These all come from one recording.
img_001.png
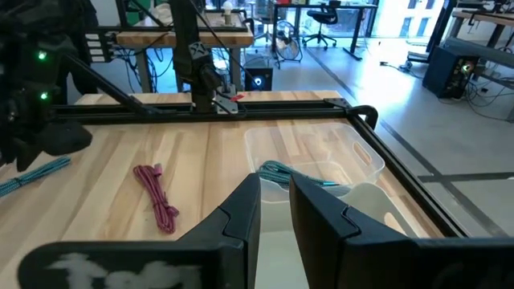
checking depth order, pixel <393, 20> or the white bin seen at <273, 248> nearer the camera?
The white bin seen at <273, 248>.
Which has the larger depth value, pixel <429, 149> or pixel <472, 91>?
Pixel <472, 91>.
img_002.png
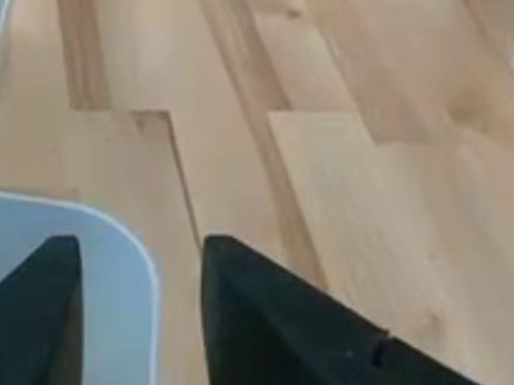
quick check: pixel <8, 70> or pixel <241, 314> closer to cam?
Pixel <241, 314>.
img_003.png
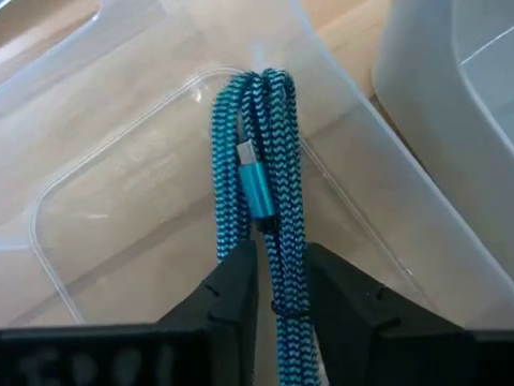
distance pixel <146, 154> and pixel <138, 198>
~1.9 cm.
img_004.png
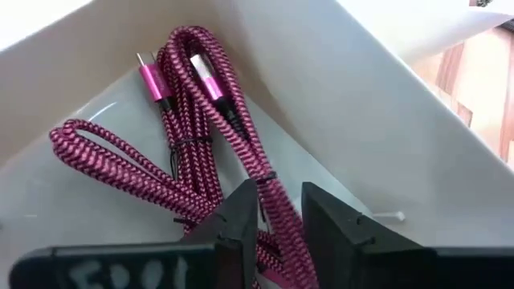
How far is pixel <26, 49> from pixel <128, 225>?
~7.5 cm.
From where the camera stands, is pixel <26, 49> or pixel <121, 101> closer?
Pixel <26, 49>.
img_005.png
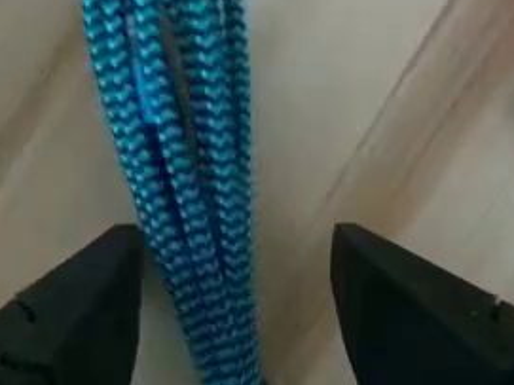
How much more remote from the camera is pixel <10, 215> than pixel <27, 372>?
~5.8 cm.
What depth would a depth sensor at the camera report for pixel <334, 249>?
~10.8 cm.
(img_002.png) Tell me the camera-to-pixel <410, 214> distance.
~35.6 cm.
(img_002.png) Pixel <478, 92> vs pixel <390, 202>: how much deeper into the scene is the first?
~6.8 cm.
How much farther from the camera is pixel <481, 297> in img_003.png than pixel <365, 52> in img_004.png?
4.4 cm.
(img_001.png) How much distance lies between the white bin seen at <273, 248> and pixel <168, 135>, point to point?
~35.5 cm.
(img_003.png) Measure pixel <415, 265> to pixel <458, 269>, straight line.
~1.8 cm.
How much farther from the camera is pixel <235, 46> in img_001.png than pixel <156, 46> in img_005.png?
140.7 cm.
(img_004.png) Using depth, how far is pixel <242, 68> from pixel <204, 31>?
~2.7 cm.
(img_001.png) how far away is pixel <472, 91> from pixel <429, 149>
~166.0 cm.
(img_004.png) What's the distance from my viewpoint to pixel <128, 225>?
~11.5 cm.
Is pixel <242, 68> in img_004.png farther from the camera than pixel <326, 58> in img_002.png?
No.
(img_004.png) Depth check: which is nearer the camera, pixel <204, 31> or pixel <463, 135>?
Pixel <463, 135>.
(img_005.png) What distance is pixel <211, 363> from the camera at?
~11.7 cm.
